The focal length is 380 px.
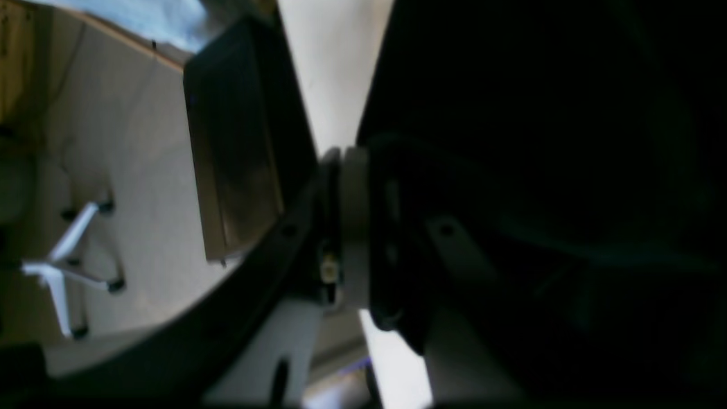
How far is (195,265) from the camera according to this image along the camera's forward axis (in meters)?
1.389

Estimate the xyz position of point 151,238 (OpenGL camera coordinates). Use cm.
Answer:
(-85.0, -13.4, -153.3)

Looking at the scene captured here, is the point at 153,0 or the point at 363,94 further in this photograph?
the point at 153,0

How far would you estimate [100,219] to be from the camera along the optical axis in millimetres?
1734

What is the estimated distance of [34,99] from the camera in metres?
2.225

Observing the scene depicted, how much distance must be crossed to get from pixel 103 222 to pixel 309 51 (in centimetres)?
183.3

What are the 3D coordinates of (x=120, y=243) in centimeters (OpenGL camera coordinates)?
(-104.2, -16.7, -163.8)

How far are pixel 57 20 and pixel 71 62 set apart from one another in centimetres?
38.5

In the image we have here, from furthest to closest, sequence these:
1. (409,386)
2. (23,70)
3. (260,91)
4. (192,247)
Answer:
1. (23,70)
2. (192,247)
3. (260,91)
4. (409,386)

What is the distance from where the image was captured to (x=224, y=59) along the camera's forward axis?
0.830 metres

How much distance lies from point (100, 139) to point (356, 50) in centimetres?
197.8

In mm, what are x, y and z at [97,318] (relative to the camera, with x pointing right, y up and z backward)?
(-1168, -499, -1684)

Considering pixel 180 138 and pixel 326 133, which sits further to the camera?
pixel 180 138

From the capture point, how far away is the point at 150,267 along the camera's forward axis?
1.525 m

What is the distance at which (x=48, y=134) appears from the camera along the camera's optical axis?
6.850ft

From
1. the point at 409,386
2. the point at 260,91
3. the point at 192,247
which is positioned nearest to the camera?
the point at 409,386

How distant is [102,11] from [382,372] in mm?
1022

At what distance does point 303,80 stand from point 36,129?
104.53 inches

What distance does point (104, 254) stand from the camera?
1.693 meters

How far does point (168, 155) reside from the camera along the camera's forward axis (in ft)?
4.958

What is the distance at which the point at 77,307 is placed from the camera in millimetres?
1759

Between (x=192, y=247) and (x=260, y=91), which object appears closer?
(x=260, y=91)

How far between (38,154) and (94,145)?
2.021ft
